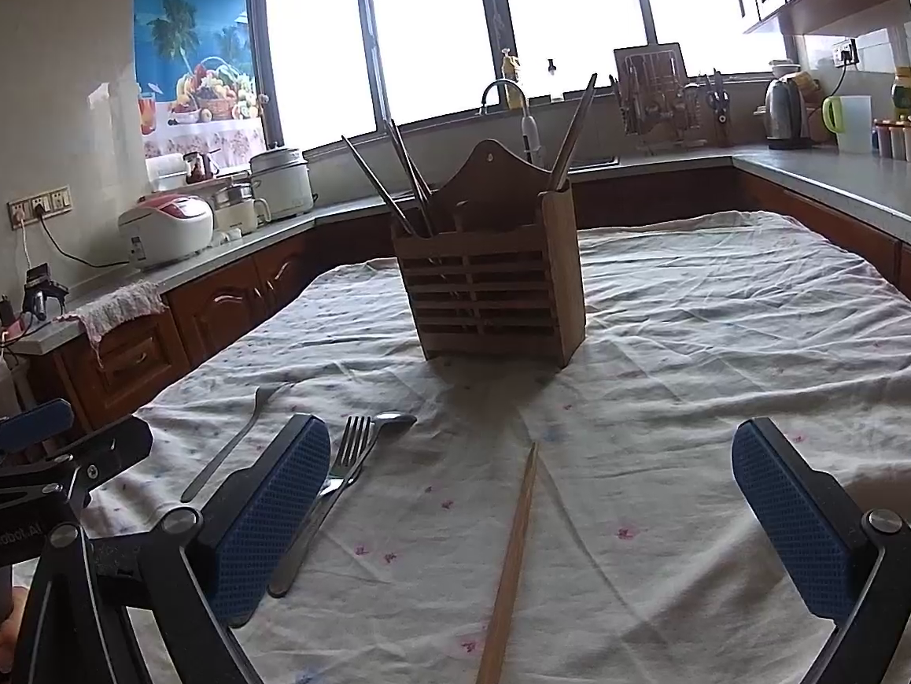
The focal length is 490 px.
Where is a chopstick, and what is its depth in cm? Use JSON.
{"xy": [502, 612], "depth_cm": 17.0}
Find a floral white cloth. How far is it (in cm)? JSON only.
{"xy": [664, 634], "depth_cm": 14.4}
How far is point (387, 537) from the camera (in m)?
0.224
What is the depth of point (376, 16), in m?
2.128
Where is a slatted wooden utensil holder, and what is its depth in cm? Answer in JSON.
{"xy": [498, 282], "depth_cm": 39.2}
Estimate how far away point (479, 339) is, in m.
0.418
